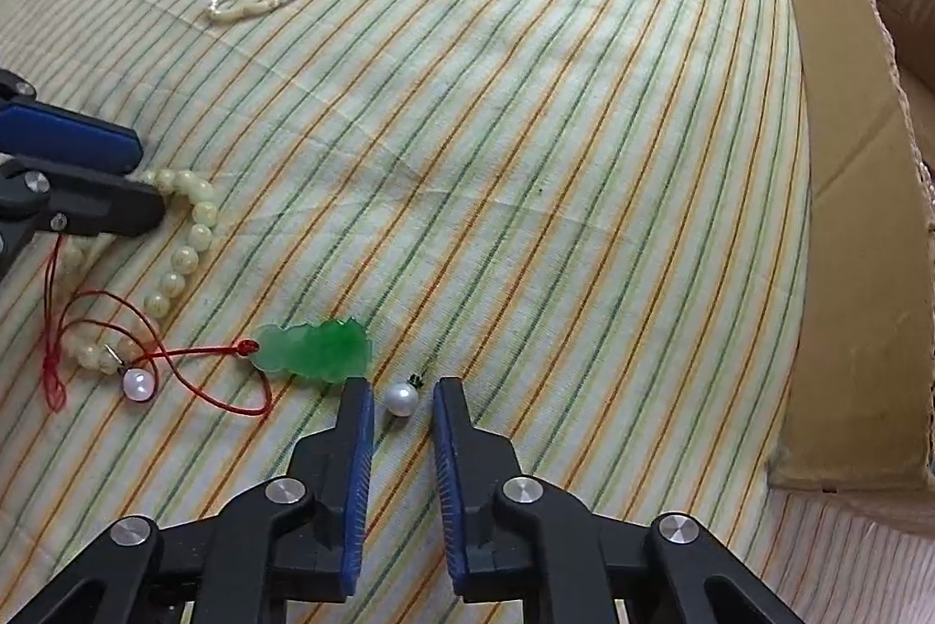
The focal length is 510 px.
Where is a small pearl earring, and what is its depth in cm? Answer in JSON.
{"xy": [401, 399], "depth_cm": 11.9}
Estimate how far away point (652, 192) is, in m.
0.139
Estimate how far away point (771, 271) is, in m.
0.131
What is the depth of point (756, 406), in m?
0.118
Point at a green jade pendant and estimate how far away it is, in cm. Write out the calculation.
Location: (319, 350)
Edge pixels: (250, 357), (371, 352)
Size in pixels = √((371 − 250)² + (357 − 352)²) = 121 px
True size ≈ 3.1 cm
Depth = focal length × true size / size in pixels = 510 × 3.1 / 121 = 13.1 cm
